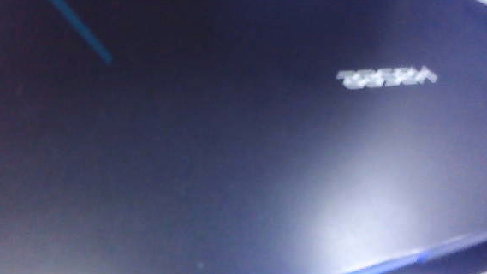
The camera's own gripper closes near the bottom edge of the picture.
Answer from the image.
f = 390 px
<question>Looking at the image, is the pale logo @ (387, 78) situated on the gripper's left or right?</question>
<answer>right</answer>
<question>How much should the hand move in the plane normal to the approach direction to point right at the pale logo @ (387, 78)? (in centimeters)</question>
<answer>right: 10.5 centimeters, then down: 2.5 centimeters</answer>
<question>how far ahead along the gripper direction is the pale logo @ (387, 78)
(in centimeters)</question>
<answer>approx. 16.5 centimeters</answer>
